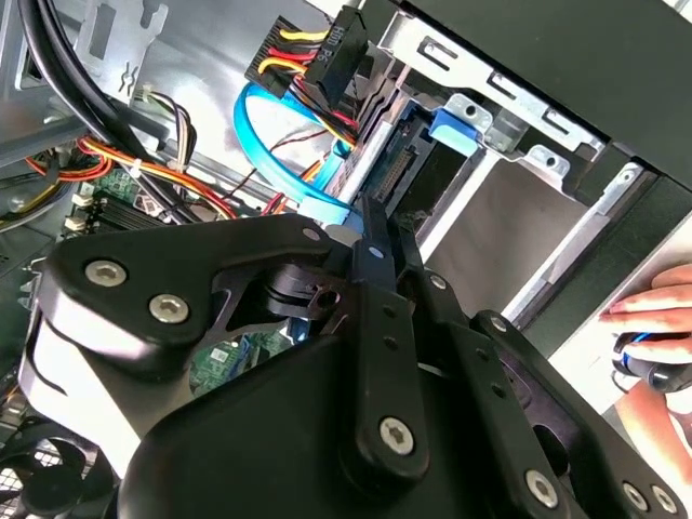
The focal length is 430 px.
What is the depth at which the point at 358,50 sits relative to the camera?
0.126 m

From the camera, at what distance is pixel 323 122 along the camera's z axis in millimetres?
190

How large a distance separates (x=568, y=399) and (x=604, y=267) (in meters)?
0.078

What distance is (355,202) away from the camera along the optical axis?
169mm

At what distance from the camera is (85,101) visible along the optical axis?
0.190 m

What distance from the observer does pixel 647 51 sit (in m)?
0.124

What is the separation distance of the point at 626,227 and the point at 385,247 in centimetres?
9.0

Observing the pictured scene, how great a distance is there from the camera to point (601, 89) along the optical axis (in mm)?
128

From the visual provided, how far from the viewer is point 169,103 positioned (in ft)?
0.825

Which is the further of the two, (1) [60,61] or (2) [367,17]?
(1) [60,61]

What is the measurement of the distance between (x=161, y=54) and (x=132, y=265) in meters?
0.256

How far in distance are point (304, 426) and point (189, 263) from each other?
0.039 metres

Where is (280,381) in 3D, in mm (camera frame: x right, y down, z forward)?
(-11, 21, 73)

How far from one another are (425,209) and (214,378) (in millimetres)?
291

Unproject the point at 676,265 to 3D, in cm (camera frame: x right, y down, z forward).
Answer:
(27.6, 0.7, 35.2)

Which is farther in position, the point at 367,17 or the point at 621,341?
the point at 621,341

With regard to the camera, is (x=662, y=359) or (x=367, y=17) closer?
(x=367, y=17)

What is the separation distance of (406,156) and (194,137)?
0.483 feet

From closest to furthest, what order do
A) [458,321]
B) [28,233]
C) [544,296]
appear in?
[458,321]
[544,296]
[28,233]

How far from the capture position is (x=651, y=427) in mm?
423

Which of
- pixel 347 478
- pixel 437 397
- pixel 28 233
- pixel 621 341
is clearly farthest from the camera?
pixel 621 341

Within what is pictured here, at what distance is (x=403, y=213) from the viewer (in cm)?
16.8

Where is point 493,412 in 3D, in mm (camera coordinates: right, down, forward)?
(27, 28, 76)
